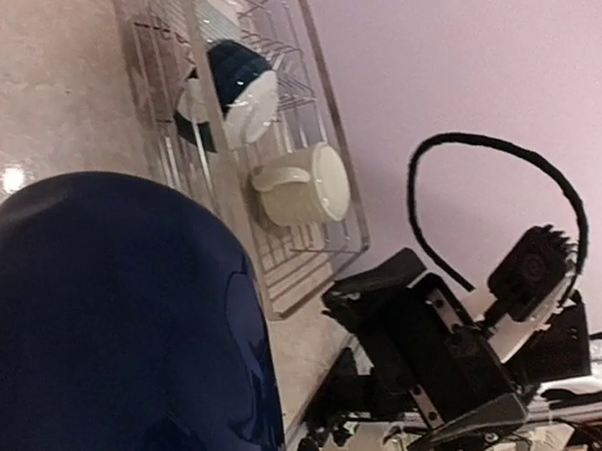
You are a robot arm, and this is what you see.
* **the spot at (463, 163) range from camera:** 73.4 centimetres
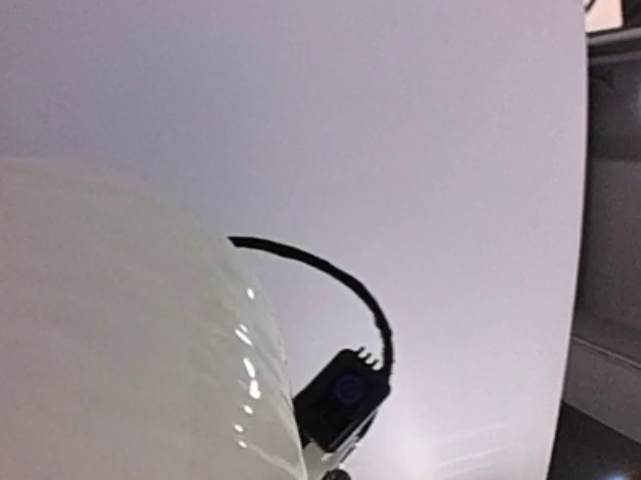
* **the spot at (305, 68) range from camera:** 67.1 centimetres
